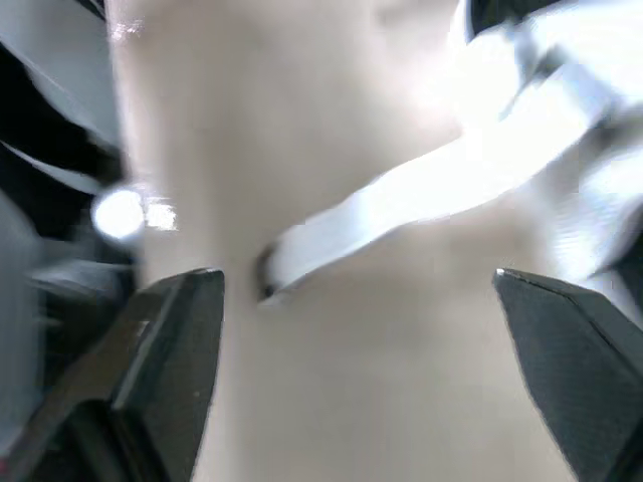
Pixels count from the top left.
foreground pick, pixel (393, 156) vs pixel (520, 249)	pixel (520, 249)
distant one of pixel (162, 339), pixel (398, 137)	pixel (398, 137)
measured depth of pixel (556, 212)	6in
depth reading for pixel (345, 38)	8in
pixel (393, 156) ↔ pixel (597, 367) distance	5in
